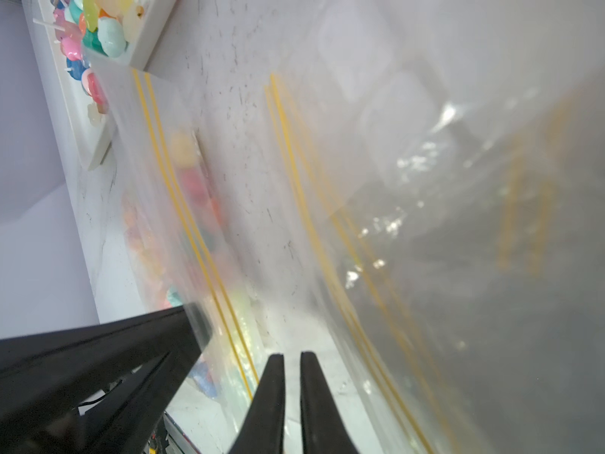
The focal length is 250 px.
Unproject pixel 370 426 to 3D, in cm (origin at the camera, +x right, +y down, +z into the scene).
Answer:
(2.8, 7.6, 10.8)

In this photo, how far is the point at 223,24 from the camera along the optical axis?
117 mm

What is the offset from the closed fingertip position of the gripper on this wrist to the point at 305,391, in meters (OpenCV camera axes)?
(0.005, -0.005, -0.022)

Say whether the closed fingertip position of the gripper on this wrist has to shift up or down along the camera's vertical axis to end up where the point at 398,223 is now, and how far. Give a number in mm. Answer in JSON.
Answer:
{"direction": "up", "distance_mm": 50}

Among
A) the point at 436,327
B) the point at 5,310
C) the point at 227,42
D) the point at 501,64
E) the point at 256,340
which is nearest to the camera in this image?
the point at 501,64

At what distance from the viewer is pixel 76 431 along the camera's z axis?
9.3 centimetres

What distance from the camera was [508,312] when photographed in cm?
7.0

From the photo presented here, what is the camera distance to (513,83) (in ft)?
0.19

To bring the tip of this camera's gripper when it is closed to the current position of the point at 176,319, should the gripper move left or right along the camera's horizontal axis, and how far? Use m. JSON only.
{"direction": "left", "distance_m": 0.045}

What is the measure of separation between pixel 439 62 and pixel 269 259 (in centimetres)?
9.7

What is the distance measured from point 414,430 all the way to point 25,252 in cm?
74.4

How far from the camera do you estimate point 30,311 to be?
50.3 centimetres

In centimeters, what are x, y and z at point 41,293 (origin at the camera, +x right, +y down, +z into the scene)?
(-56.1, 13.3, 51.6)

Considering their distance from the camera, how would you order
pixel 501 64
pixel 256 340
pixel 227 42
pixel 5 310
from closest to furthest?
pixel 501 64 → pixel 227 42 → pixel 256 340 → pixel 5 310

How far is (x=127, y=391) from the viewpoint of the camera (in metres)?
0.10

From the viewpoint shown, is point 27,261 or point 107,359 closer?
point 107,359

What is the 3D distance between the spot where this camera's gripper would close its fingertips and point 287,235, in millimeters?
50

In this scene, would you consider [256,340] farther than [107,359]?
Yes

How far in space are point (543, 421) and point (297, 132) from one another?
108mm

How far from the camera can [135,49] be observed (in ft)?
0.51

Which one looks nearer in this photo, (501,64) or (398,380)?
(501,64)

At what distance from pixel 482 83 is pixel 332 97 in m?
0.04

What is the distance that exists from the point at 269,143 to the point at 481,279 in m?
0.09

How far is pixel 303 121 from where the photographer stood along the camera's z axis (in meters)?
0.10

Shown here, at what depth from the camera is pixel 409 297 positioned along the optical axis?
86mm

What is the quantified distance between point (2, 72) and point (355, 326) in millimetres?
813

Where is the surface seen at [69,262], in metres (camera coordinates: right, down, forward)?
(-0.530, 0.075, 0.547)
